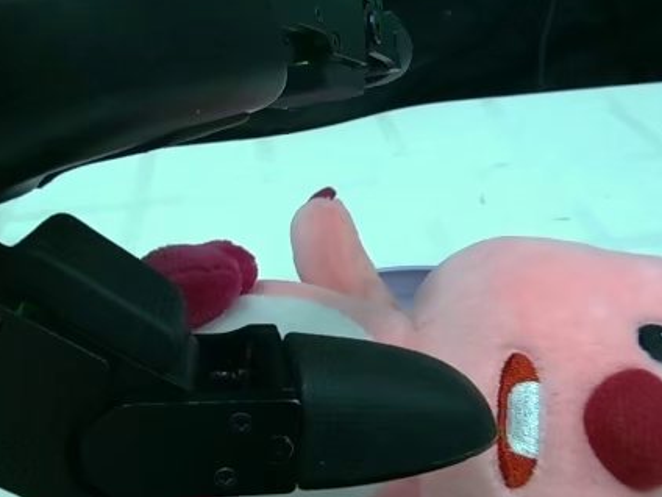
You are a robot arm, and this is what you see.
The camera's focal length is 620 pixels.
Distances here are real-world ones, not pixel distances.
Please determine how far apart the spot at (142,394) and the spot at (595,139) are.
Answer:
approx 0.44 metres
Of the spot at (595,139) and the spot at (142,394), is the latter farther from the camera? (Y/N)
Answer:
N
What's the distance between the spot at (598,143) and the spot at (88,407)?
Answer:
0.44 metres or so.
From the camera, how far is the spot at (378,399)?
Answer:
The depth is 0.09 metres.
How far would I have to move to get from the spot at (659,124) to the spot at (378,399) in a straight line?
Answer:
It's about 0.46 metres.
